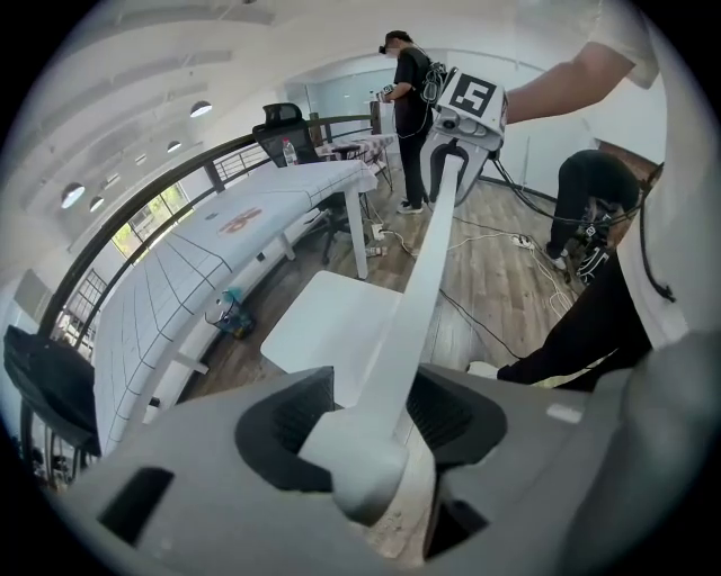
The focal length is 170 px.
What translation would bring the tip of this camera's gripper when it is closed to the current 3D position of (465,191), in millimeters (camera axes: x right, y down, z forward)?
(147, -197, 110)

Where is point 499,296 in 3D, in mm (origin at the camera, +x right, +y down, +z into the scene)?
(944, 79, 1012)

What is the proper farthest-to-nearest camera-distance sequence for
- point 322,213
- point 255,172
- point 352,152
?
point 322,213
point 352,152
point 255,172

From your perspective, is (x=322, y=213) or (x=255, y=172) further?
(x=322, y=213)

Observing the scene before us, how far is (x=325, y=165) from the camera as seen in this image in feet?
2.189

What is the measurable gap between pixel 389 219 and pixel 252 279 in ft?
4.607

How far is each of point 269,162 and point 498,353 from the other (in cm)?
206.5

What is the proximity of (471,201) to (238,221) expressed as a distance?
2498mm

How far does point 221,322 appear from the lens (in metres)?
0.843

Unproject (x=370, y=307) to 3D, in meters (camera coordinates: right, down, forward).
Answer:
(0.018, 0.078, 0.581)

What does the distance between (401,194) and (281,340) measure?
7.491ft

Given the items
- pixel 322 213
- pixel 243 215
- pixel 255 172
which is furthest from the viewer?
pixel 322 213

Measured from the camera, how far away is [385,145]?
1.419 m

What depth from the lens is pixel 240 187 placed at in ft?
2.343

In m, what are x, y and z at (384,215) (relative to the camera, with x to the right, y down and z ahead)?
(0.217, -0.767, 1.782)

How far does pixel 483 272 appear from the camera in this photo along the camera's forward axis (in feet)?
3.798

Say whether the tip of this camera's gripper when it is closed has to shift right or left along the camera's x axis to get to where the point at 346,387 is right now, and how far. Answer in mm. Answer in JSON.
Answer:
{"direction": "left", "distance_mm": 59}

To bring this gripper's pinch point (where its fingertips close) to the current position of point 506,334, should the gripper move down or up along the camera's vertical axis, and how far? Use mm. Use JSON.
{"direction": "down", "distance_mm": 250}

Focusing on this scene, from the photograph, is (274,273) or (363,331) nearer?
(363,331)

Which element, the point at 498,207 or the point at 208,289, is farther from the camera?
the point at 498,207

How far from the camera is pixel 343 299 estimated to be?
615 mm

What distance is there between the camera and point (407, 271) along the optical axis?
1.239 m

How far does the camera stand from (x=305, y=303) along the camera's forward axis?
0.623 meters

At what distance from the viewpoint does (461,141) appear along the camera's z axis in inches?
7.54

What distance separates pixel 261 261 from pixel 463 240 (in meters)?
1.808

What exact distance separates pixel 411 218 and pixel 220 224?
5.477ft

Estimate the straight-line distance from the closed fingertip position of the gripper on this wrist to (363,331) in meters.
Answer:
0.430
